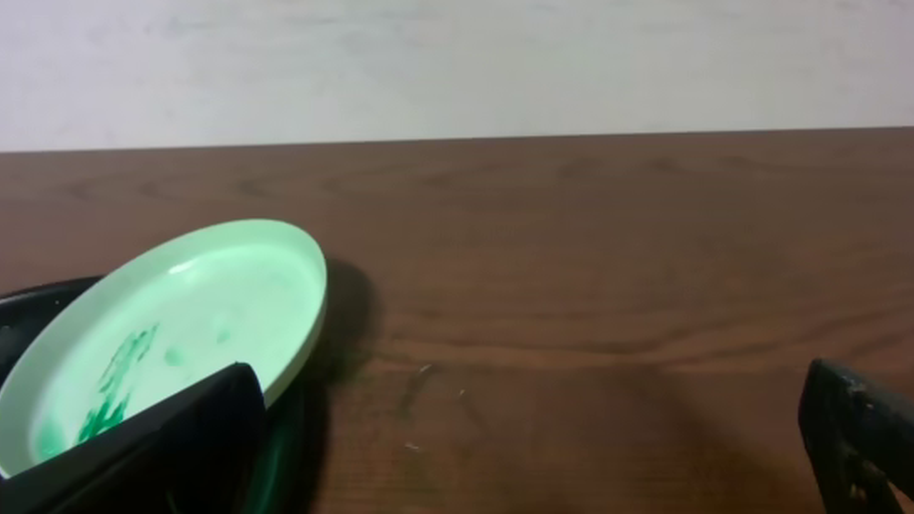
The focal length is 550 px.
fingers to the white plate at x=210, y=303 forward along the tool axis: 22.2 cm
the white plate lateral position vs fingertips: left: 20.3 cm
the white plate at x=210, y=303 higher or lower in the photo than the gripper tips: higher
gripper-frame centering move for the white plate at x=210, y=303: left: 20.3 cm and down: 13.1 cm
